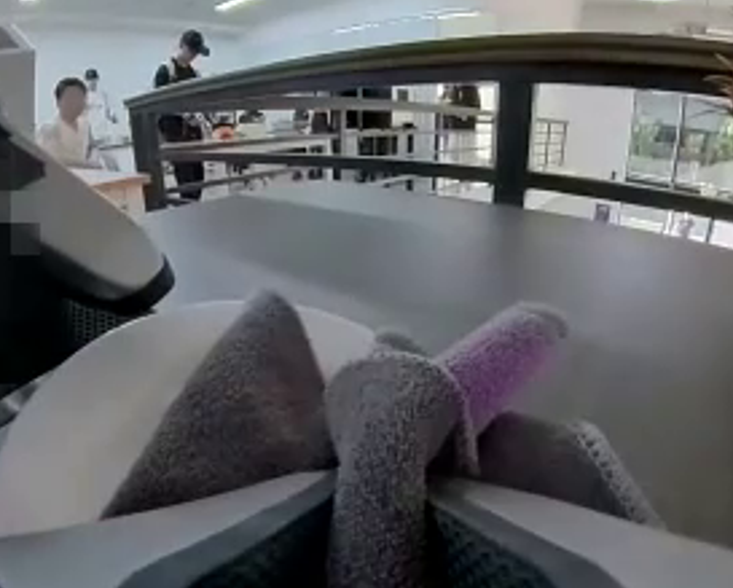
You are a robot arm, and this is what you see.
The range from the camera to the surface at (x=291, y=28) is 575cm.
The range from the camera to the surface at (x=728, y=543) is 10cm.
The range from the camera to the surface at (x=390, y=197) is 63cm.
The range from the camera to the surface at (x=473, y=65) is 62cm.
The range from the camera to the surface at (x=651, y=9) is 433cm.
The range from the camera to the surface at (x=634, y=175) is 601cm.
